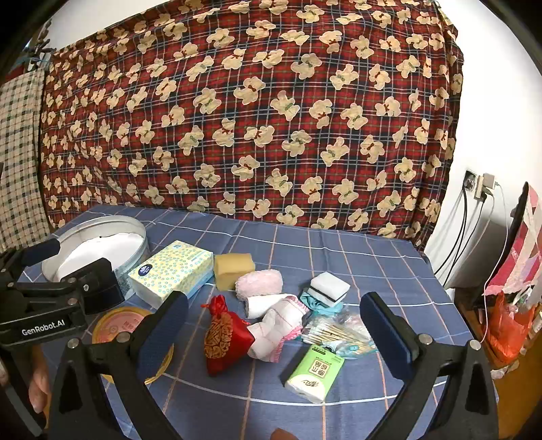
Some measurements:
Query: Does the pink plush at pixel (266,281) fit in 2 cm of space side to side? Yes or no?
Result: No.
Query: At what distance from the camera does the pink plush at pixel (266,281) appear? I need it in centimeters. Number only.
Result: 29.9
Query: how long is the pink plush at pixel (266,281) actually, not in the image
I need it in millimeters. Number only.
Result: 70
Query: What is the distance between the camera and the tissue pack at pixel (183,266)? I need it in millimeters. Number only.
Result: 307
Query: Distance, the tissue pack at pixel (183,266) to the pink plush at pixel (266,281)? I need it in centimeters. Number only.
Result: 13.5
